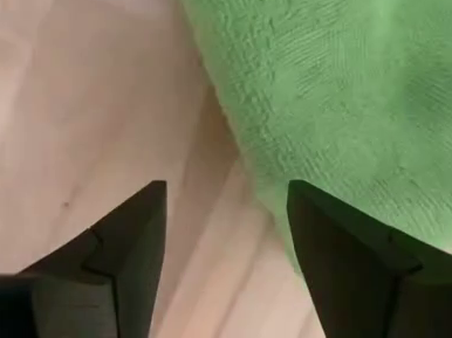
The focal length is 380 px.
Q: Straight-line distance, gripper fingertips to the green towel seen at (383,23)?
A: About 97 millimetres from the green towel seen at (383,23).
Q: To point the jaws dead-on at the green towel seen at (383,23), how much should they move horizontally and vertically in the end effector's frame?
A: The in-plane displacement from the gripper axis to the green towel seen at (383,23) amounts to 64 millimetres right and 42 millimetres up.
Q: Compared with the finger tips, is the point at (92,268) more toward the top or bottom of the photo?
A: The point at (92,268) is nearer the bottom of the photo than the finger tips.
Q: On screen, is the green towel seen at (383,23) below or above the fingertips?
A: The green towel seen at (383,23) appears above the fingertips in the picture.
